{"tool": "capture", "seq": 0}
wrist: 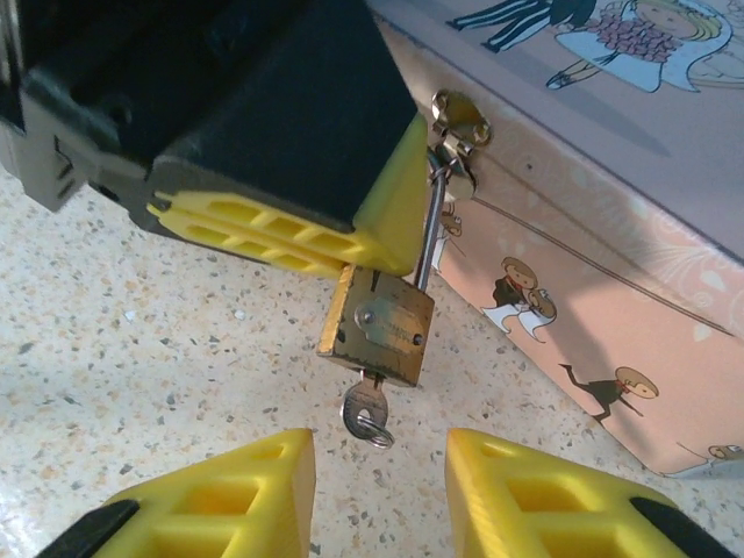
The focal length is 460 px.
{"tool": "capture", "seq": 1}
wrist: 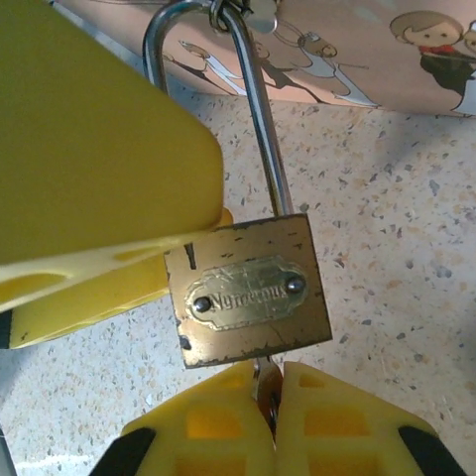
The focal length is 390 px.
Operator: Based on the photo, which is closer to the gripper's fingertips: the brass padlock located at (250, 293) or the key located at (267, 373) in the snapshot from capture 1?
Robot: the key
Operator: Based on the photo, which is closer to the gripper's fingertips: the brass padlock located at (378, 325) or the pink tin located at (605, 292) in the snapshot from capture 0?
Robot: the brass padlock
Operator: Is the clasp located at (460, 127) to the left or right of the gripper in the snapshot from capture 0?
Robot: right
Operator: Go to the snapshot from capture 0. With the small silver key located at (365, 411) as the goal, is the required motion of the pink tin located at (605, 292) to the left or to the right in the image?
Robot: left
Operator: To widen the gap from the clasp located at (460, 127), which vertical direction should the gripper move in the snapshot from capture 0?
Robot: down
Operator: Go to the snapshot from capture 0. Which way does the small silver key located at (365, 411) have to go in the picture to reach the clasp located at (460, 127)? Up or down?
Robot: up
